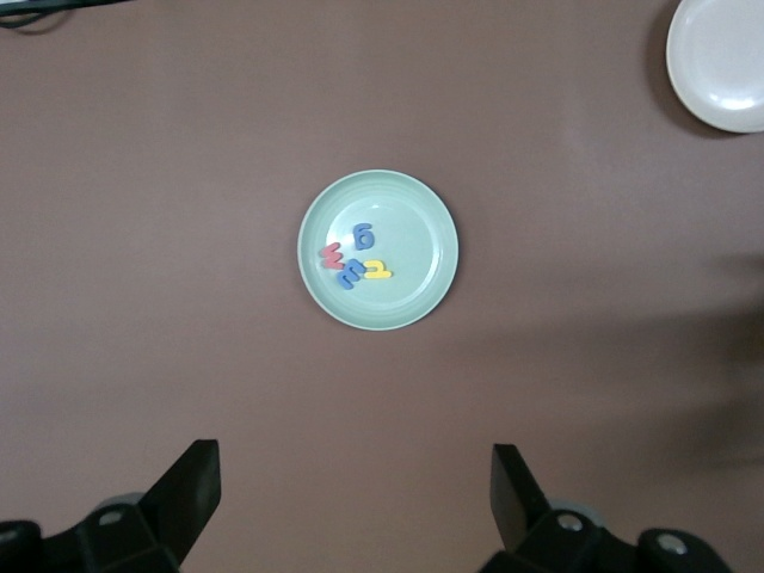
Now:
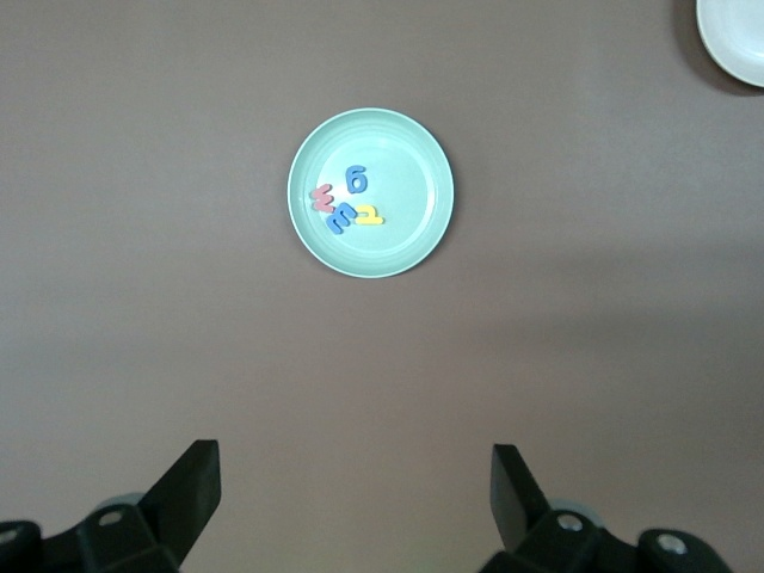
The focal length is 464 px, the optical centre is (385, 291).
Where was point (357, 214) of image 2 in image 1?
[366, 269]
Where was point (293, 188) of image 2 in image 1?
[302, 248]
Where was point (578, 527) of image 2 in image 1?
on the gripper
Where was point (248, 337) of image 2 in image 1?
[265, 394]
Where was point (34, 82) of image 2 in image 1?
[49, 163]
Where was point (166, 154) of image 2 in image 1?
[178, 222]
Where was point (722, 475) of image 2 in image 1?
[741, 500]
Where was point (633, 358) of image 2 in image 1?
[641, 390]
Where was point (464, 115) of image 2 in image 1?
[462, 170]
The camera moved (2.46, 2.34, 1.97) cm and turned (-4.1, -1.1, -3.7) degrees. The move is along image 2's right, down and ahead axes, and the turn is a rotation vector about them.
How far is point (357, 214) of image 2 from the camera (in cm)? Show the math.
Match in image 1: (366, 269)
Lens distortion: small
With the camera's turn undone = (366, 269) rotated by (4.1, 1.1, 3.7) degrees = (377, 235)
Disparity in y = 235 - 214 = 21 px
Pixels from centre = 235 - 291 = -56 px
Depth = (focal length * move down - pixels from centre * move ahead) / disparity = (464 * 2.34 - (-56) * 1.97) / 21 = (1085.76 - (-110.32)) / 21 = 1196.08 / 21 = 57.0 cm
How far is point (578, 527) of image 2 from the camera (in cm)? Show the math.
Match in image 1: it moves with the camera, so can't triangulate
Depth: about 10.2 cm
